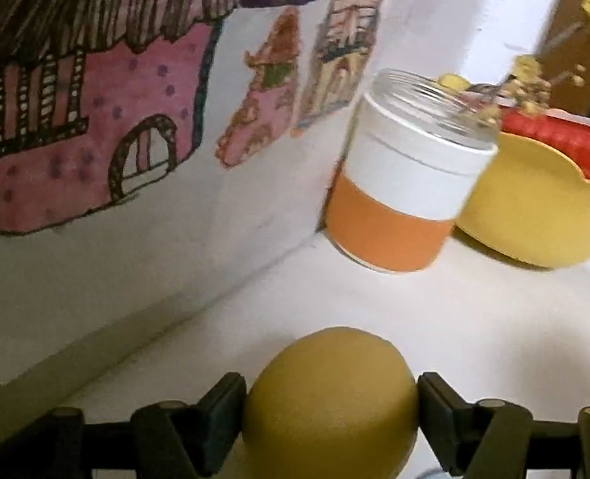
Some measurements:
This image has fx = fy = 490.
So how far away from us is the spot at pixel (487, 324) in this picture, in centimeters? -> 27.6
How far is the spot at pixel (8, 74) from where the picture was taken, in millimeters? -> 88
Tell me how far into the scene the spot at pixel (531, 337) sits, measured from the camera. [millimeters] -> 275
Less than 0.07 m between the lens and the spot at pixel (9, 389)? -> no
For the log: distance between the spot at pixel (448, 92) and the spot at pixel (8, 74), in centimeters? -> 26.2
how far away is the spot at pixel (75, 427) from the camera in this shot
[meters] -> 0.087
